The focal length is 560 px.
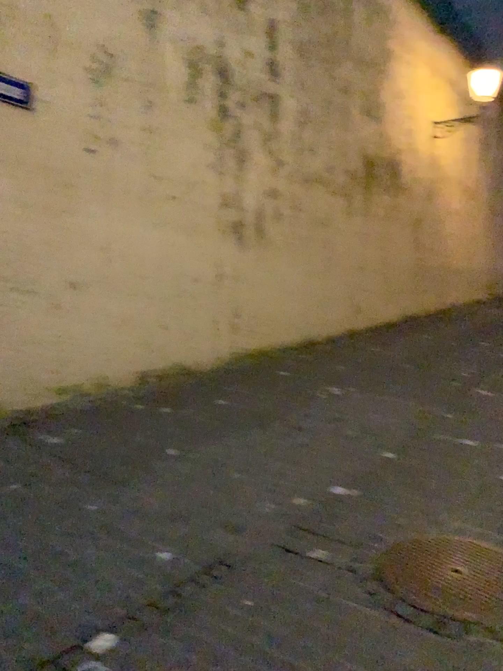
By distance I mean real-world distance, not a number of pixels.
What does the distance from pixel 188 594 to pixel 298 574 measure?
0.52 meters

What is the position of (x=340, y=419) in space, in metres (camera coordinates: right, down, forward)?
(0.77, 0.78, 4.80)

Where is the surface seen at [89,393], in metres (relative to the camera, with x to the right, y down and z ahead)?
(-1.43, 0.57, 4.94)

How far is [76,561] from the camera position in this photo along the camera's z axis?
259 cm

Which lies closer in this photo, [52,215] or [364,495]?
[364,495]

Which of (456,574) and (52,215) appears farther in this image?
(52,215)

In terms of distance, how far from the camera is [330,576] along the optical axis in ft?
8.36

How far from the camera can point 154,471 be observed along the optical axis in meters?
3.65

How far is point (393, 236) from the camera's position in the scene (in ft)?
14.2

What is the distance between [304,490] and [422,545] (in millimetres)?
840

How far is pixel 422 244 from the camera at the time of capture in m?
3.82

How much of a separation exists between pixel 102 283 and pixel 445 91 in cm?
322

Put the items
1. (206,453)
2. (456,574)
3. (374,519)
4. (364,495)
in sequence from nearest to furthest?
(456,574) → (374,519) → (364,495) → (206,453)

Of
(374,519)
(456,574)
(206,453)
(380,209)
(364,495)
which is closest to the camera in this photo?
(456,574)

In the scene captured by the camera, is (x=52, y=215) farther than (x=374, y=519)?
Yes

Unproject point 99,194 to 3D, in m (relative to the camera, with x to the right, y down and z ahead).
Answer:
(-1.32, -1.17, 4.88)

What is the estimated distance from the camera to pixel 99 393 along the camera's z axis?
4.98m

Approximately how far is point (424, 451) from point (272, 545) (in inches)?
72.8

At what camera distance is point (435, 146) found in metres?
4.06

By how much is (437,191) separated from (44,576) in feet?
10.9

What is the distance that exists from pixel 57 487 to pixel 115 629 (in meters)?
1.39

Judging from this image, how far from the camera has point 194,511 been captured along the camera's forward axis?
3158 mm

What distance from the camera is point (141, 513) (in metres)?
3.09
